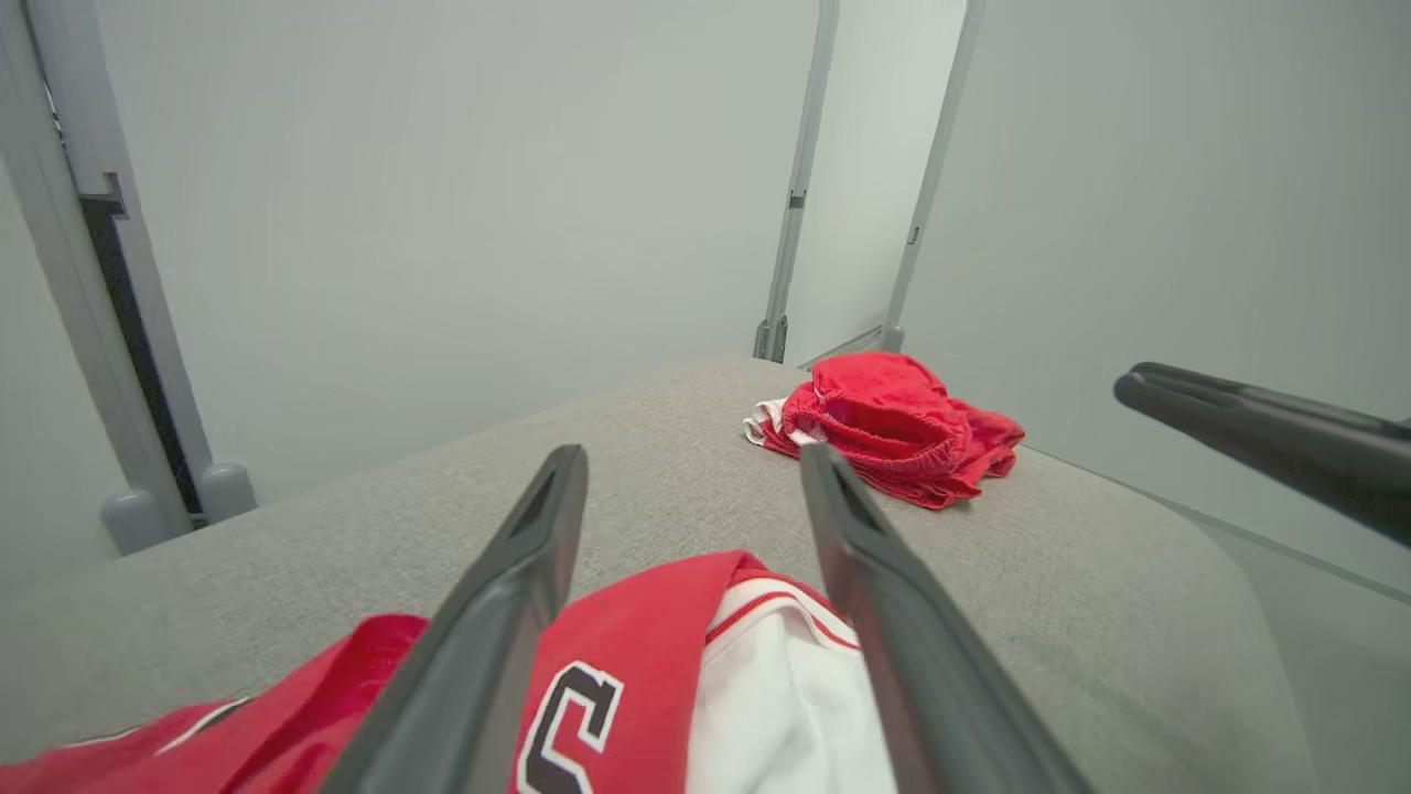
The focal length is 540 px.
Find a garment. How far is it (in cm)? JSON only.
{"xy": [918, 442], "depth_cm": 35.2}
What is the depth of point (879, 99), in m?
1.202
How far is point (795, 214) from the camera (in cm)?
112.1
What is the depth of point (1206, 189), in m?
0.839
